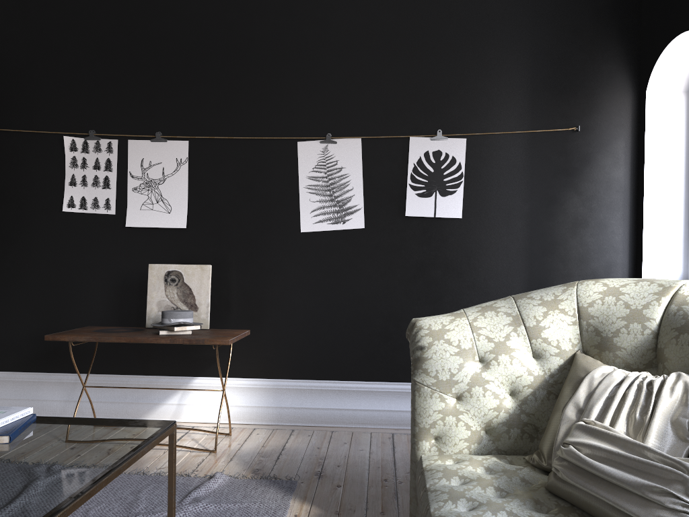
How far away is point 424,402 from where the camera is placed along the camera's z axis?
7.99 ft

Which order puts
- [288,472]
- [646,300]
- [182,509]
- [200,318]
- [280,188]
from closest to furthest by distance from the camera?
[646,300] < [182,509] < [288,472] < [200,318] < [280,188]

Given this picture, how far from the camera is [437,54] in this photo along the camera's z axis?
168 inches

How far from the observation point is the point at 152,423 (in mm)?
2232

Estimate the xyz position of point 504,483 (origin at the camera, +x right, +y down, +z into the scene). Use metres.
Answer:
(0.53, 0.71, 1.98)

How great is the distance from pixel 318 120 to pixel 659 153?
7.80 ft

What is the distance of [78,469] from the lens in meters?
1.73

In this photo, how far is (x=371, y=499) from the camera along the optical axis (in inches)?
117

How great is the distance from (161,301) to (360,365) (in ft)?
4.83

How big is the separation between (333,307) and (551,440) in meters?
2.39

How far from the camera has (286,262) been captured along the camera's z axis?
14.3ft

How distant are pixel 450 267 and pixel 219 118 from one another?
2002mm

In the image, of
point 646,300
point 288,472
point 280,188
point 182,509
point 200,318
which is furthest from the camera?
point 280,188

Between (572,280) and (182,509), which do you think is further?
(572,280)

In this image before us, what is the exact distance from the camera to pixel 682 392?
1.92 metres

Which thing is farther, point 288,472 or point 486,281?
point 486,281

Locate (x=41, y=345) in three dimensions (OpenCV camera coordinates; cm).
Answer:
(-227, 56, 447)

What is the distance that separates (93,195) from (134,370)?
1.34 meters

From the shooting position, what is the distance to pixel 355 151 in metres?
4.32

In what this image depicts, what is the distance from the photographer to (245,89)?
14.3ft

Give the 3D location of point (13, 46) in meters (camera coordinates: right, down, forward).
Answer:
(-2.48, -1.67, 4.47)

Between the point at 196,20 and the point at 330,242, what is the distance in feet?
6.25

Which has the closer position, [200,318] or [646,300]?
[646,300]
